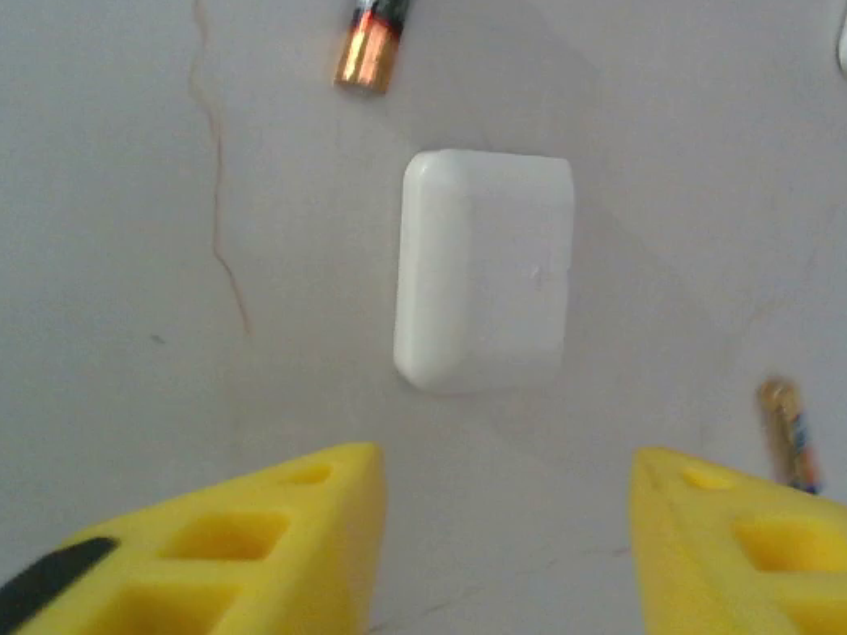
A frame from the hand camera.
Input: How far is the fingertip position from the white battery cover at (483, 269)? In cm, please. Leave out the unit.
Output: 6.1
